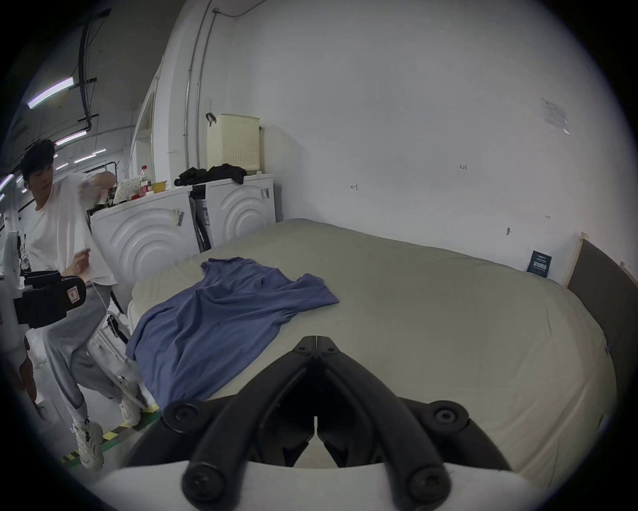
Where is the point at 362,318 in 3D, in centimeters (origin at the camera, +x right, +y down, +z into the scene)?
(11.1, 16.1, 46.1)

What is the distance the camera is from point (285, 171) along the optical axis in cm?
139.0

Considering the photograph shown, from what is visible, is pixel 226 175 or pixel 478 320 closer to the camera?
pixel 478 320

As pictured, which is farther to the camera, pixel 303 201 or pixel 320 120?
pixel 303 201

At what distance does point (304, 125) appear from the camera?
1.152m

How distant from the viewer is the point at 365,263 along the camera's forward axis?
0.743 meters

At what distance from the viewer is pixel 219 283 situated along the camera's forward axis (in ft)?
1.719

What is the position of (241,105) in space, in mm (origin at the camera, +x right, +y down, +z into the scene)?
(-753, -1463, 1355)

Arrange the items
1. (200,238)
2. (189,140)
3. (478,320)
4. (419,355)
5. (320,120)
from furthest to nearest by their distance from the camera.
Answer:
1. (189,140)
2. (320,120)
3. (200,238)
4. (478,320)
5. (419,355)

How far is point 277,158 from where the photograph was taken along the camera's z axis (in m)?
1.378

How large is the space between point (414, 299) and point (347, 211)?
838mm

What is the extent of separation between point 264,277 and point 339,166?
89.9 centimetres

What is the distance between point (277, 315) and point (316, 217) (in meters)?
1.030

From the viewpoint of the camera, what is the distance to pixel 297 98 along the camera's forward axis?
108.0cm

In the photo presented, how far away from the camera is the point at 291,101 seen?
1112 mm

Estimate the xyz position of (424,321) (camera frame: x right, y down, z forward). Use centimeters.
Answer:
(28.0, 17.4, 43.3)

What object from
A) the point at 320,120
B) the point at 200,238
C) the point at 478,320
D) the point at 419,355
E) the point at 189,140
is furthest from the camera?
the point at 189,140

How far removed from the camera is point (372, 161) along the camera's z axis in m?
1.019

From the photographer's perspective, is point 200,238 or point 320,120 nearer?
point 200,238

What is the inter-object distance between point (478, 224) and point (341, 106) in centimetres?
108.9

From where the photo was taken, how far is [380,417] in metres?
0.044

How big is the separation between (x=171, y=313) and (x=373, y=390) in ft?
1.940

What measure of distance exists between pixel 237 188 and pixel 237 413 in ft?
4.025
